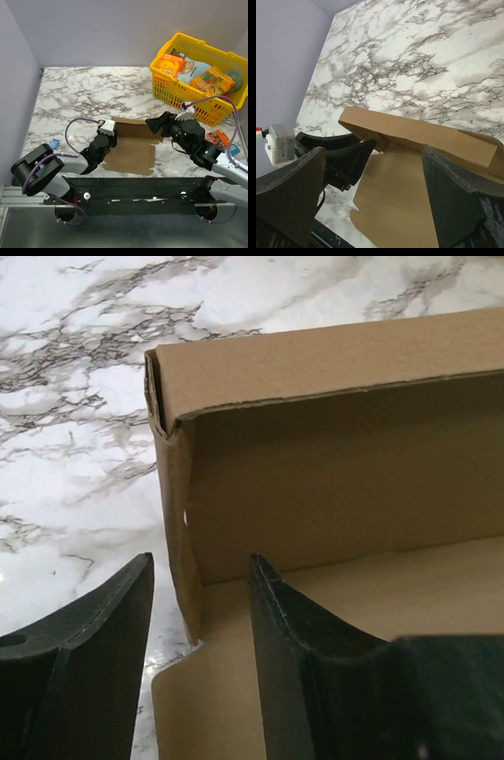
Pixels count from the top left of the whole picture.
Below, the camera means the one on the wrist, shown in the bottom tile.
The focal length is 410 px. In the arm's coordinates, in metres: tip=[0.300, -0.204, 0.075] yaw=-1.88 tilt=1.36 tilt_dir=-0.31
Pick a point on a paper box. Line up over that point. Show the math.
Paper box: at (352, 476)
Going straight down, the gripper lands at: (200, 565)
Offset right in the image ≈ 0.054 m
Offset up in the image ≈ 0.026 m
Image right, in the arm's axes = (cos(yaw), sin(yaw)) = (cos(-1.88), sin(-1.88)) = (-0.304, -0.953)
Image up, in the arm's axes = (-sin(yaw), cos(yaw)) = (0.953, -0.304)
Move = offset right × image right + offset up × image up = 0.054 × (-0.304, -0.953) + 0.026 × (0.953, -0.304) = (0.008, -0.059) m
New position = tip + move = (0.300, -0.204) + (0.008, -0.059) = (0.308, -0.263) m
Length of the move = √(0.008² + (-0.059)²) = 0.060 m
Lined up before moving (within 0.02 m)? 0.060 ≥ 0.02, so no
